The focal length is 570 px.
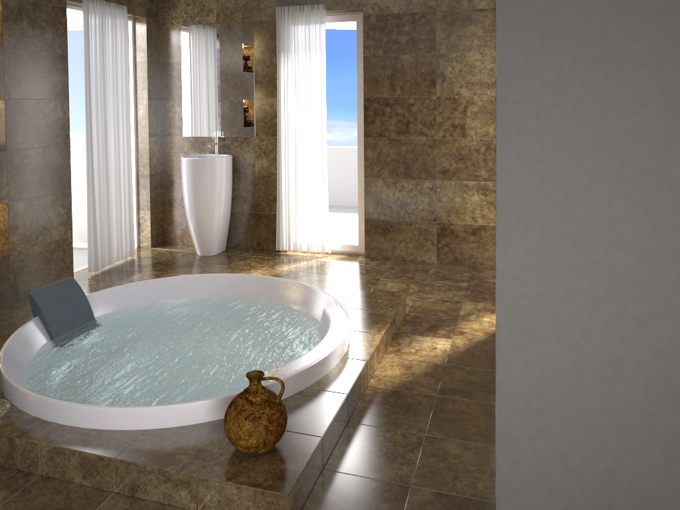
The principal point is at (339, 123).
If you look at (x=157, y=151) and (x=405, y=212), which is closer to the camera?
(x=405, y=212)

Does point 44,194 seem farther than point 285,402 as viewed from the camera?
Yes

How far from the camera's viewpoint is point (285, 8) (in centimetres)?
518

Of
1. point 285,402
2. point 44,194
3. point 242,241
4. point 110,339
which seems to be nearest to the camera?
point 285,402

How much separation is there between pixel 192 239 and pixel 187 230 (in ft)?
1.42

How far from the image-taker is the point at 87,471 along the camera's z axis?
2.08 m

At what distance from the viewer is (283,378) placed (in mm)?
2449

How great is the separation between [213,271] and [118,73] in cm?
190

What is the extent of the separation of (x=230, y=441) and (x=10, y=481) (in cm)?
85

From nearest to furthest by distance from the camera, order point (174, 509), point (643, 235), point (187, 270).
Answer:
point (643, 235) → point (174, 509) → point (187, 270)

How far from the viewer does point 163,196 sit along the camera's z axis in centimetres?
568

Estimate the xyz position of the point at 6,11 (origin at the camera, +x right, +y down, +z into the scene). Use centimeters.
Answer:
(-230, -77, 396)

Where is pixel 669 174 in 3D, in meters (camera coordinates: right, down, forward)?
(0.53, 0.08, 0.93)

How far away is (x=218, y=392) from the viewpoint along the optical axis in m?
2.60

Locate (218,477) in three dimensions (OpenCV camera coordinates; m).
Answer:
(-0.41, 1.20, 1.94)

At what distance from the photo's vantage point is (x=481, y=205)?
4.76 metres

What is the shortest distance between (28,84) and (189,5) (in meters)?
1.81

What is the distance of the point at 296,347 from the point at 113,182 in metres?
2.65

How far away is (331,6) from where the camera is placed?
5088 millimetres

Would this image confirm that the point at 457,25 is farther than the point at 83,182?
No

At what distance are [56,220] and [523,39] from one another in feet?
14.1

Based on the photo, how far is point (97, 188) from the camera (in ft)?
15.6

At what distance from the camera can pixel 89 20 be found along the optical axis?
467 centimetres
